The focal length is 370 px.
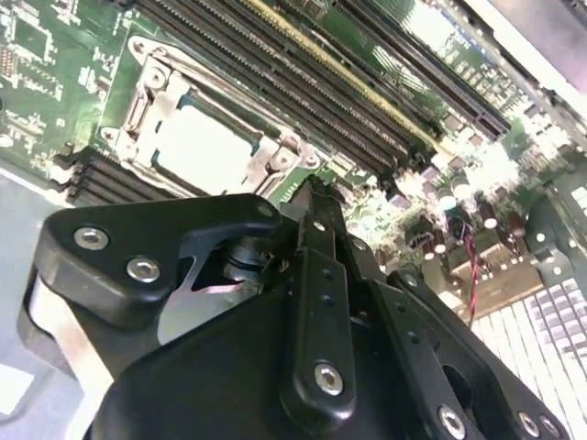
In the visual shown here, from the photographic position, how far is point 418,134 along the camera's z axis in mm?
162

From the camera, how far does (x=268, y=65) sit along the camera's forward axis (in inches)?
6.09

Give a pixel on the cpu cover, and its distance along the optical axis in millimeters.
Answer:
(151, 87), 167 millimeters

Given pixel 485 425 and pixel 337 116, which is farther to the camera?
pixel 337 116

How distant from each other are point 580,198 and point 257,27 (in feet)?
0.510

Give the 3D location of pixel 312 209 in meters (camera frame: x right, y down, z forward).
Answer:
(0.007, -0.003, 0.132)

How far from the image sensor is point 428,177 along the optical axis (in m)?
0.161

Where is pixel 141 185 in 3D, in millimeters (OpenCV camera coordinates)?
(-88, -19, 214)

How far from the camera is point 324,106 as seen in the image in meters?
0.163

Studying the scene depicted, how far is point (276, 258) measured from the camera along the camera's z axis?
0.378 feet

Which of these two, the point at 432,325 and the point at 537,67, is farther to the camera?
the point at 432,325

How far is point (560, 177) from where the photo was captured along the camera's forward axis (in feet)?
0.554

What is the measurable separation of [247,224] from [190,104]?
3.62 inches

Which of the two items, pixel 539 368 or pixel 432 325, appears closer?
pixel 432 325

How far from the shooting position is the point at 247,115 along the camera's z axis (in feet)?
0.561

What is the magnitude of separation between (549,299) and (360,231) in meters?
0.096

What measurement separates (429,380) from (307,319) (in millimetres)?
26

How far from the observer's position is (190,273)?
0.092m
